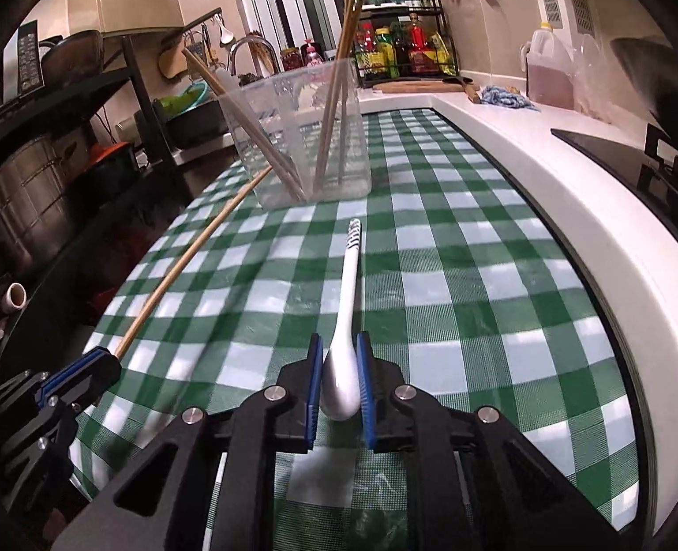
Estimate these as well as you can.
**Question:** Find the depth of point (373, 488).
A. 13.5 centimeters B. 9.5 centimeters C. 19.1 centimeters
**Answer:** B.

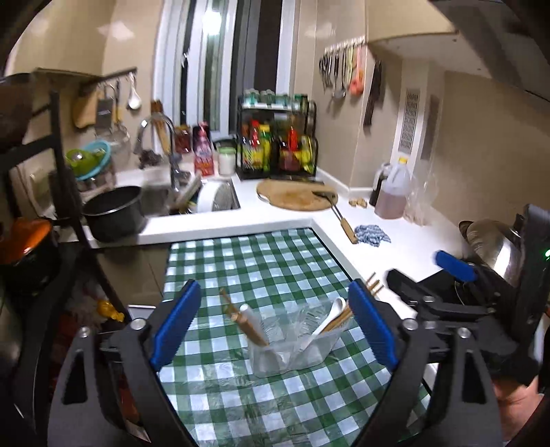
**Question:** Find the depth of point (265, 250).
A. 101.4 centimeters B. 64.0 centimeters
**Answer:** B.

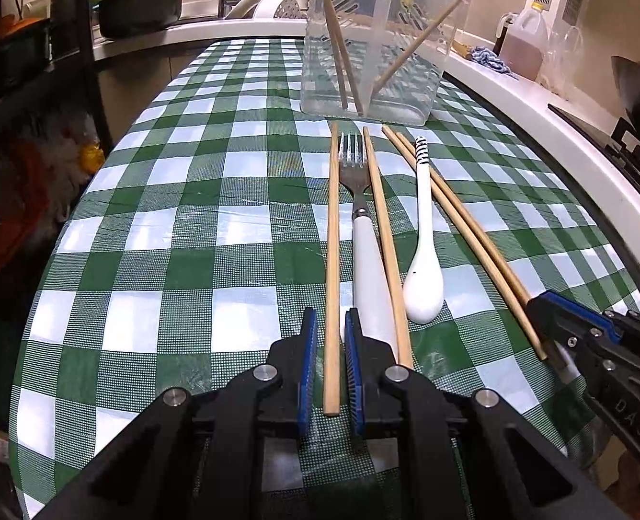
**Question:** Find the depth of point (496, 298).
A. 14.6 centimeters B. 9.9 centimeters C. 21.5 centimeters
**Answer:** A.

